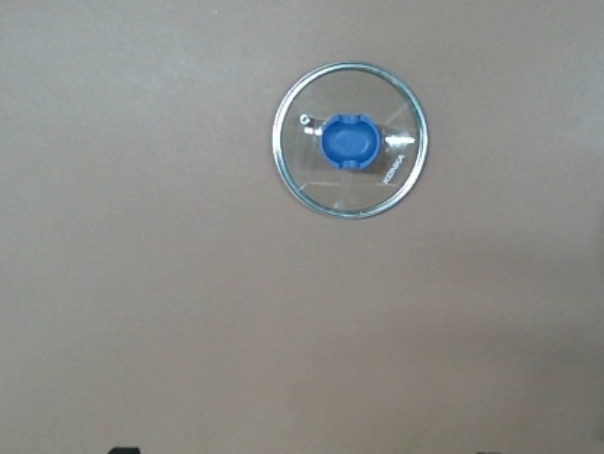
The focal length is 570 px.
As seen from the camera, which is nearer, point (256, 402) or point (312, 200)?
point (312, 200)

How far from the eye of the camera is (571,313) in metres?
0.65

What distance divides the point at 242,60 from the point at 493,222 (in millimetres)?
337

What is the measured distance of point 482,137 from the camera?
63.1 cm

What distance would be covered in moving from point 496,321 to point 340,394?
21.1cm

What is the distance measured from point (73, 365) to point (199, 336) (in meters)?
0.17

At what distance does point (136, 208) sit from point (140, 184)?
2.8 centimetres

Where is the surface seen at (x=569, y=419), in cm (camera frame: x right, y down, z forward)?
(33.5, 24.0, 66.5)

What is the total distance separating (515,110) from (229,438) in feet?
1.73

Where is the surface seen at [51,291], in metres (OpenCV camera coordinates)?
(-0.303, 0.079, 0.705)

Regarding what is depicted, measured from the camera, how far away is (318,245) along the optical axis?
2.185ft

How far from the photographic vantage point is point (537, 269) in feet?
2.11

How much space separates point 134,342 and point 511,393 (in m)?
0.47

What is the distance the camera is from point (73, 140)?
67.7 cm

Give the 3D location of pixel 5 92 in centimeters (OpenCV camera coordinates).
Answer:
(-33.4, -15.0, 67.7)

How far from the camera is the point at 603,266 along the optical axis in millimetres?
636

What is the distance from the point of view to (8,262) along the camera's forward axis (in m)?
0.70

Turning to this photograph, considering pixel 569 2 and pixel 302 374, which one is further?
pixel 302 374

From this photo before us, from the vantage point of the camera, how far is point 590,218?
63.1 cm

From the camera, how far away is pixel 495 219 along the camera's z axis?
25.27 inches

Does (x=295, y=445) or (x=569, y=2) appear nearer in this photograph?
(x=569, y=2)
